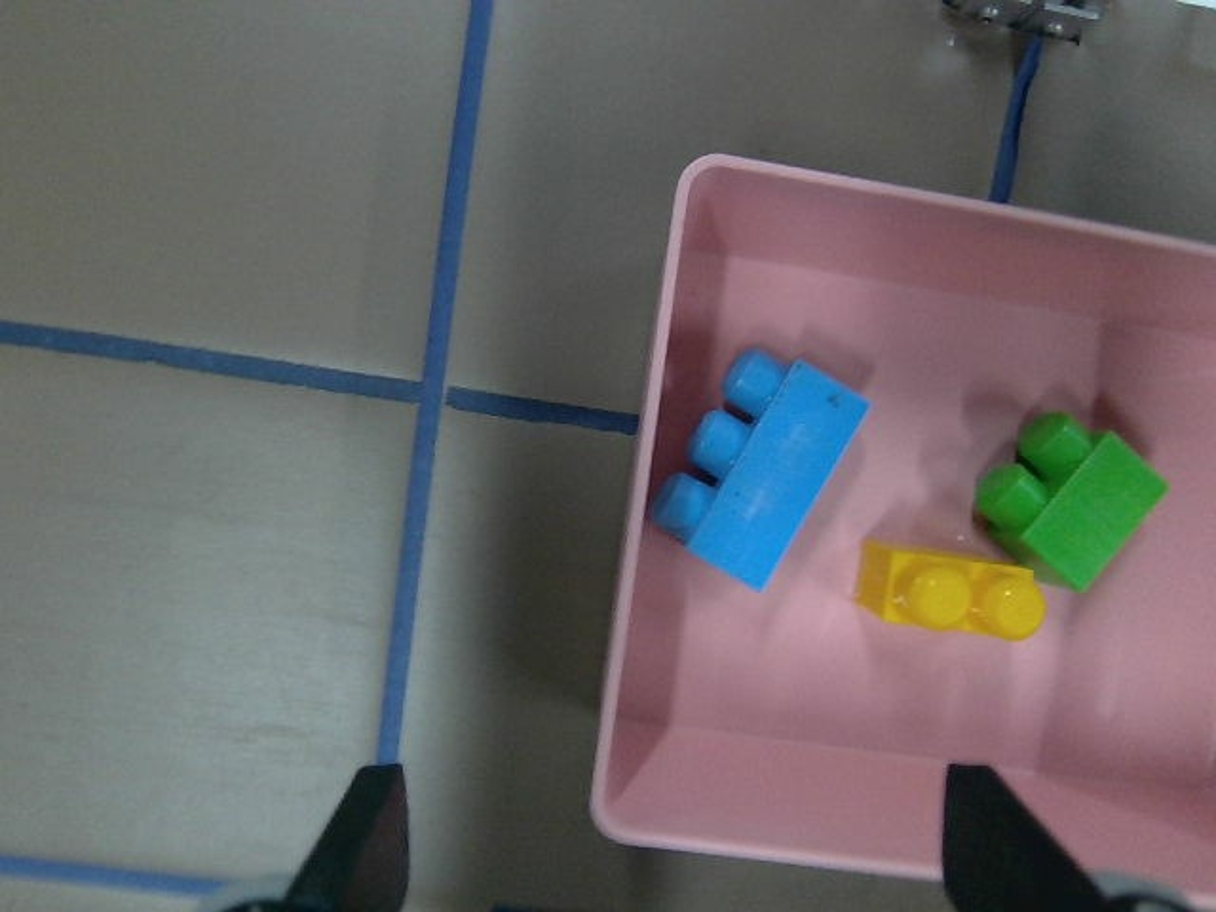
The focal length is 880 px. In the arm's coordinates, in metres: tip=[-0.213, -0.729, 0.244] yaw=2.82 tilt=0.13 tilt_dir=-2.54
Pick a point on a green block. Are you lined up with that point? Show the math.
Green block: at (1066, 508)
Going straight down, the gripper lands at: (619, 621)
Error right in the picture ≈ 0.200 m
Error up in the picture ≈ 0.031 m
Picture right, in the arm's axes = (cos(yaw), sin(yaw)) = (cos(2.82), sin(2.82)) = (-0.949, 0.316)
Picture up, in the arm's axes = (-sin(yaw), cos(yaw)) = (-0.316, -0.949)
Move = error right × picture right + error up × picture up = 0.200 × (-0.949, 0.316) + 0.031 × (-0.316, -0.949) = (-0.200, 0.034) m
Goal = tip + move = (-0.213, -0.729) + (-0.200, 0.034) = (-0.413, -0.695) m
Distance to move = √((-0.200)² + 0.034²) = 0.203 m
Lined up (within 0.02 m)? 0.203 ≥ 0.02, so no
